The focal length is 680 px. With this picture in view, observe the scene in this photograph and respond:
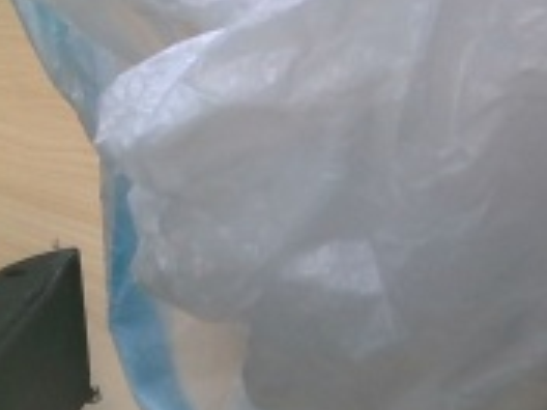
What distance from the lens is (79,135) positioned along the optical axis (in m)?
0.429

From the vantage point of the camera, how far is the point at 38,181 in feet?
1.314

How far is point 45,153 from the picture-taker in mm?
422

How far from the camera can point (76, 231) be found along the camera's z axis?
35.7 centimetres
